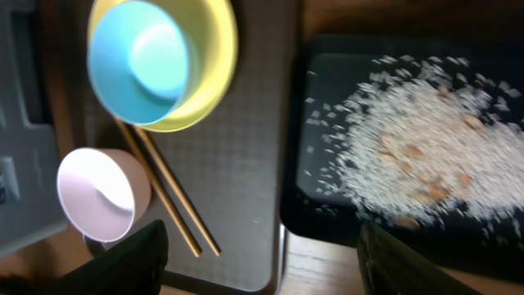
the yellow plate at pixel <205, 16> vert. offset from the tool axis, wrist cam:
up: 8.0 centimeters
tool-frame planar fingertip move to the light blue bowl at pixel <139, 66>:
left: 14.4 centimeters; up: 2.7 centimeters
the black tray at pixel <319, 217> offset left or right of the fingertips:
right: 6.4 centimeters
lateral correction for the yellow plate at pixel <205, 16>:
left
lateral correction for the white cup at pixel <102, 181>:
left
